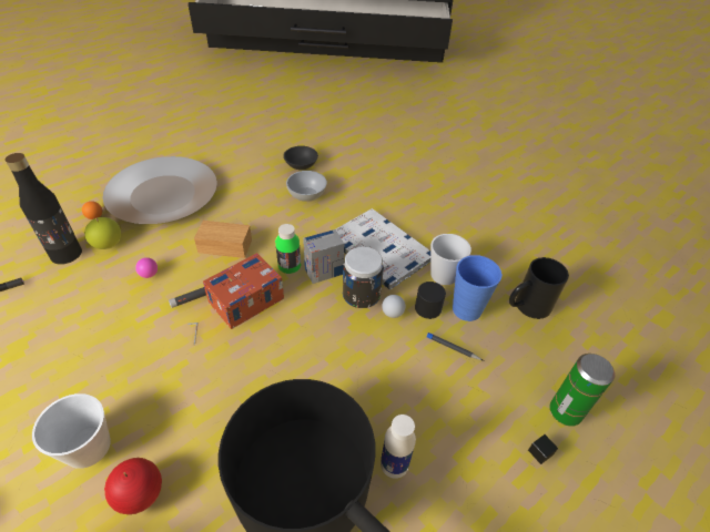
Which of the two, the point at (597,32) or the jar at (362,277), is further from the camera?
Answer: point at (597,32)
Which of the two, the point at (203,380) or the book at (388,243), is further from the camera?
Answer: book at (388,243)
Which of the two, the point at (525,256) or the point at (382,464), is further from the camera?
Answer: point at (525,256)
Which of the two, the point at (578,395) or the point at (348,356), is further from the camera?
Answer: point at (348,356)
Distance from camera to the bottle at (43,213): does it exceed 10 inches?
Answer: yes
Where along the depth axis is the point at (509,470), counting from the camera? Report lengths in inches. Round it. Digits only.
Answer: 30
